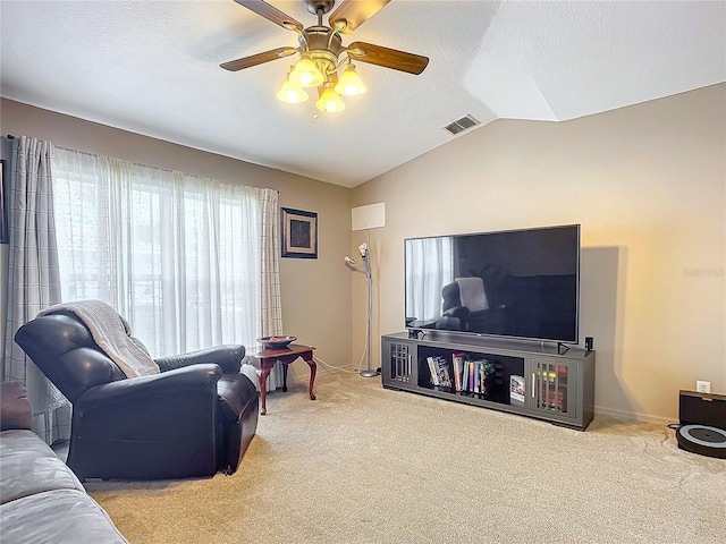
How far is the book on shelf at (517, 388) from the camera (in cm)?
322.6
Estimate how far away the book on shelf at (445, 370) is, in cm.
365.8
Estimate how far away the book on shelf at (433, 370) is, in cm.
368.0
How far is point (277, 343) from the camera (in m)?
3.404
